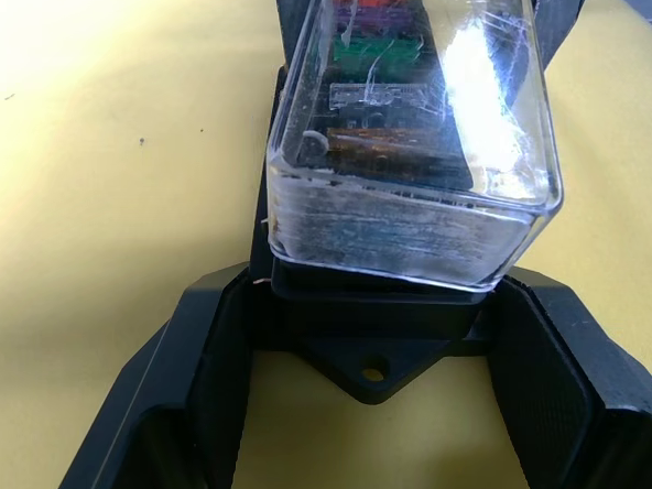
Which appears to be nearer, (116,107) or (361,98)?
(361,98)

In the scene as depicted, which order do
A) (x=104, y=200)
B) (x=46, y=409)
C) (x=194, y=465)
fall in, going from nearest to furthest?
(x=194, y=465), (x=46, y=409), (x=104, y=200)

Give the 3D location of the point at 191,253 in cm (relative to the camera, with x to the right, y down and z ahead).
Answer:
(-3.4, 0.2, 10.9)

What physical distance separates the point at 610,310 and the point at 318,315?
7.3 centimetres

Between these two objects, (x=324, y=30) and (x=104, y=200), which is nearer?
(x=324, y=30)

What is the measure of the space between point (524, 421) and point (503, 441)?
0.015 metres

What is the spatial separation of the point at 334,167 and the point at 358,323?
3.0 centimetres

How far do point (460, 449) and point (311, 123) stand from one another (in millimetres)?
69

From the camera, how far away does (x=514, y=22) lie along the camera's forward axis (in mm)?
83

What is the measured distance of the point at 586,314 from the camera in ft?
0.225

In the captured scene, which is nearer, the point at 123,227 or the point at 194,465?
the point at 194,465

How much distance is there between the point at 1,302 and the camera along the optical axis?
0.101m

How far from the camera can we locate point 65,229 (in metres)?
0.114

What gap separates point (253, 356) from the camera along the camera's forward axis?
0.091 meters

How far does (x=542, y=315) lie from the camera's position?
69 mm

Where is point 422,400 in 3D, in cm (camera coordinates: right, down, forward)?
(2.0, 3.2, 9.0)

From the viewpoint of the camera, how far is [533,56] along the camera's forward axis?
0.266ft

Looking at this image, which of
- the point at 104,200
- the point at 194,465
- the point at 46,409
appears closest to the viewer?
the point at 194,465

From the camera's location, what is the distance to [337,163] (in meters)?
0.067

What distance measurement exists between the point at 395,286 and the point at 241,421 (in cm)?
3.9

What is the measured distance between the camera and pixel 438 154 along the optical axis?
0.070m

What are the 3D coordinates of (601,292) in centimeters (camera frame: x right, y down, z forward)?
(6.7, 1.2, 10.5)

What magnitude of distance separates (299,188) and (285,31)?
3.9cm
